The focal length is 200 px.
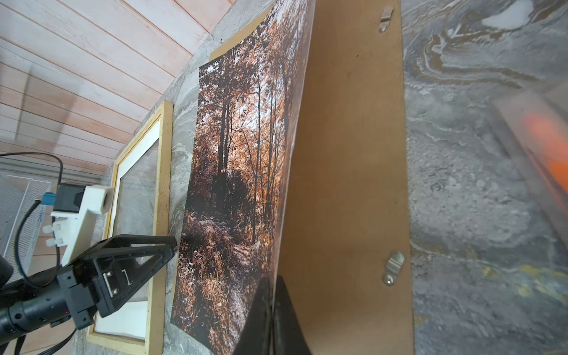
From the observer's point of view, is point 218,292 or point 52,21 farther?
point 52,21

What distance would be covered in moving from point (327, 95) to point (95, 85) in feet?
1.893

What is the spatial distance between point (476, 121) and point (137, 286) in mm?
354

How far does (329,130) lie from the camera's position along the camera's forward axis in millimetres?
187

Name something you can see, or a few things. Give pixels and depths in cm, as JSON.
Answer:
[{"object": "sheet", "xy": [240, 172], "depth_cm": 25.3}]

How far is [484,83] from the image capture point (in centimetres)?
12.7

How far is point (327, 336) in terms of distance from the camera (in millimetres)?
152

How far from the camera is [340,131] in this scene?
17.9 centimetres

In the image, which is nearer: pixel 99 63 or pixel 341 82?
pixel 341 82

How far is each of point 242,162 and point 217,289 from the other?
0.481ft

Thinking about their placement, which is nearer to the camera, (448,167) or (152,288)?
(448,167)

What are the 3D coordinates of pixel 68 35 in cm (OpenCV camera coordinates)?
(-39.3, -25.4, 38.5)

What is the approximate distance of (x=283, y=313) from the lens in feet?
0.226

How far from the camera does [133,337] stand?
13.60 inches

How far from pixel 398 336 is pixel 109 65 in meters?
0.636

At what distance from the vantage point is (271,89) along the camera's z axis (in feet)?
0.781

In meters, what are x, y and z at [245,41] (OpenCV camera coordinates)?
(-0.038, -0.192, 0.306)

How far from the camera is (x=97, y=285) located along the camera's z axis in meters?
0.217
